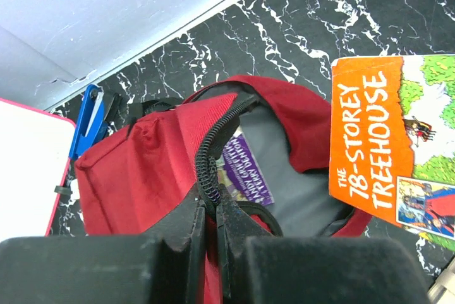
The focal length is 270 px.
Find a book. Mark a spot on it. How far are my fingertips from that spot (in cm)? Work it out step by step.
Where the fingertips would meet: pixel (211, 187), depth: about 14.9 cm
Book: pixel (409, 130), depth: about 19.1 cm
Ahead = object depth - fingertip depth = 19.1 - 14.9 = 4.2 cm
Right of the fingertips: about 13.9 cm
Down from the fingertips: about -3.5 cm
Straight-line distance = sqrt(ahead^2 + right^2 + down^2) = sqrt(4.2^2 + 13.9^2 + (-3.5)^2) = 14.9 cm
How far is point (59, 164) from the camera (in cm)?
51.6
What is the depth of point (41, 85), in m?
0.56
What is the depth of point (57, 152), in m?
0.51
